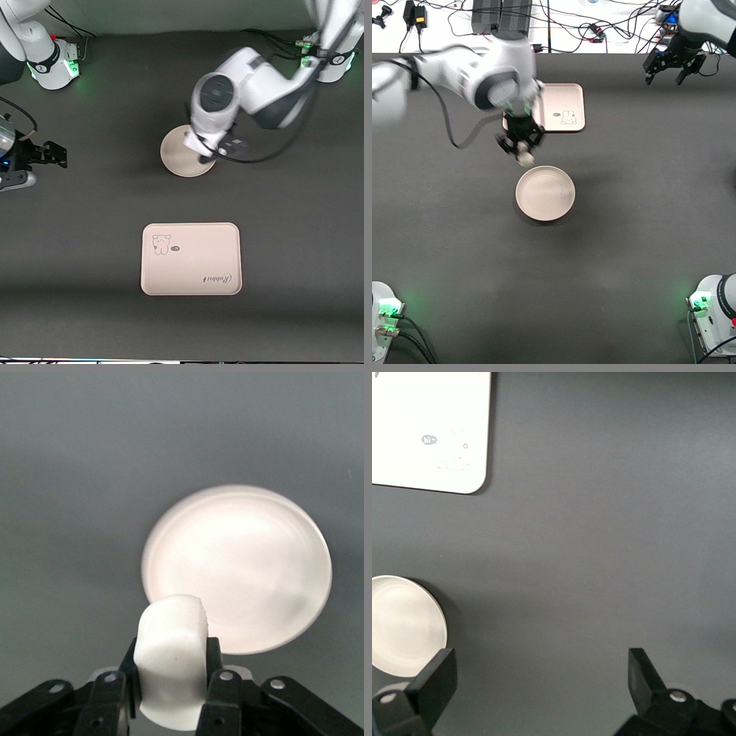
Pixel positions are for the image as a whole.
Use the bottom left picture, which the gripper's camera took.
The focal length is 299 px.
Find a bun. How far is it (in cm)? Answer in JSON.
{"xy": [171, 647], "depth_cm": 13.2}
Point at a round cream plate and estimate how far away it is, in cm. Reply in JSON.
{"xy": [247, 566], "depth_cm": 33.9}
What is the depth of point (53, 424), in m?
0.30
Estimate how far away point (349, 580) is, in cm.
33.8
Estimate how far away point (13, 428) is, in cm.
30.5
